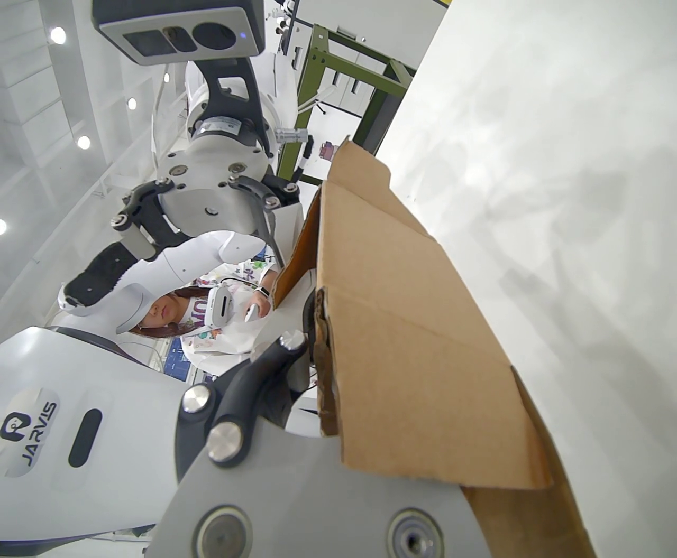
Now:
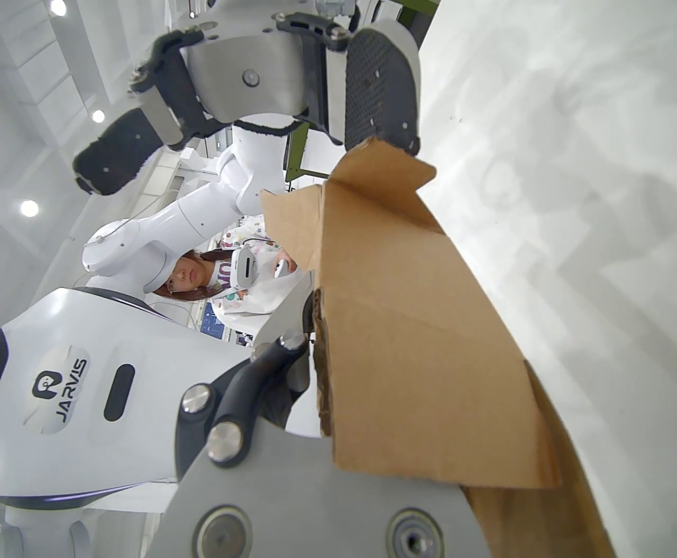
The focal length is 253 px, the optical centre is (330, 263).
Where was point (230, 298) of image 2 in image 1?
[203, 336]
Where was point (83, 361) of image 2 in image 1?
[53, 404]
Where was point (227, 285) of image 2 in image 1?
[201, 323]
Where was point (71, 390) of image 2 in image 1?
[38, 433]
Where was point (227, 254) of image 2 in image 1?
[204, 291]
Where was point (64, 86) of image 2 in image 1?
[52, 110]
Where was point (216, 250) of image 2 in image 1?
[192, 287]
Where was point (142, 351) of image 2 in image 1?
[111, 395]
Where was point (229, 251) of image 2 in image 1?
[206, 289]
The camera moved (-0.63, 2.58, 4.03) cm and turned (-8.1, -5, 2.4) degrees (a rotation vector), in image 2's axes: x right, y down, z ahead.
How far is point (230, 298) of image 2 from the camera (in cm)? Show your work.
In image 1: (203, 336)
Lens distortion: small
Corrected for the turn = (203, 336) rotated by (8.1, 5, -2.4) degrees = (235, 301)
Parallax in x = 235 − 230 = 5 px, too small to triangulate
Estimated depth ≈ 93.7 cm
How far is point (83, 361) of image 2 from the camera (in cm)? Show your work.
In image 1: (53, 404)
Lens distortion: too large to triangulate
Estimated depth ≈ 29.0 cm
